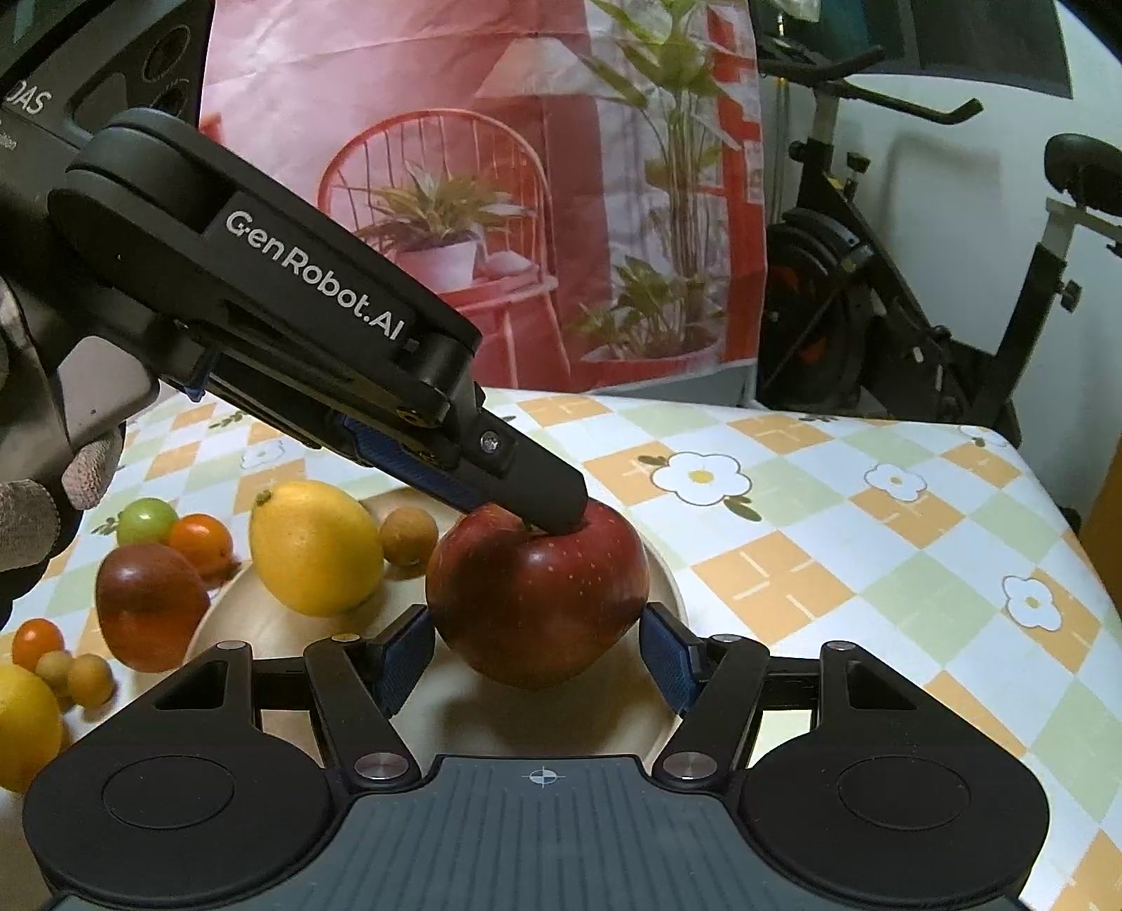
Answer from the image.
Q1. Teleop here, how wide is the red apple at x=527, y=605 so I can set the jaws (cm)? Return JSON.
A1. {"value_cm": 5.9}

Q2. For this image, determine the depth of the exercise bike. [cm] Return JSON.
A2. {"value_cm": 96.2}

